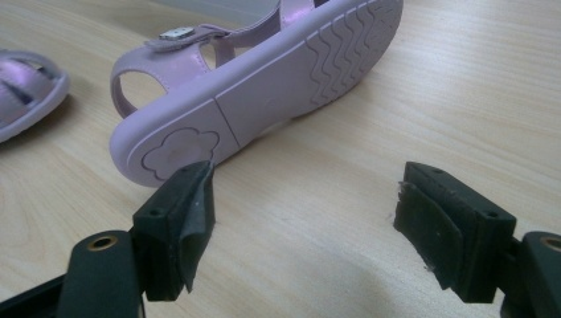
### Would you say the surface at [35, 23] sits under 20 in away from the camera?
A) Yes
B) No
A) Yes

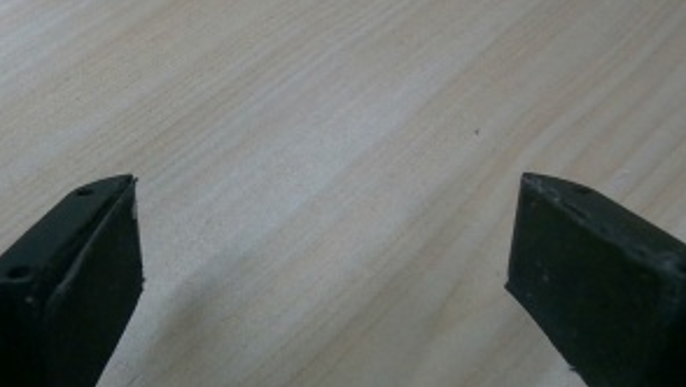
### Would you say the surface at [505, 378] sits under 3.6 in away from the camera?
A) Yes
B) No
B) No

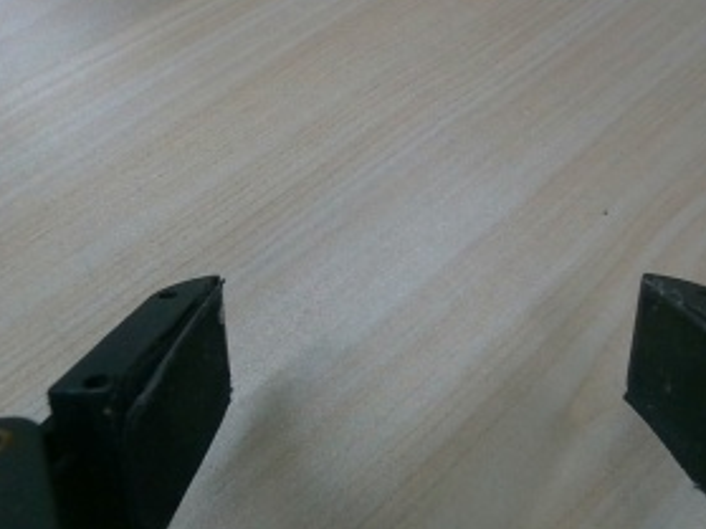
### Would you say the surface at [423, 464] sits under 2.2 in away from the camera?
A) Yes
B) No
B) No

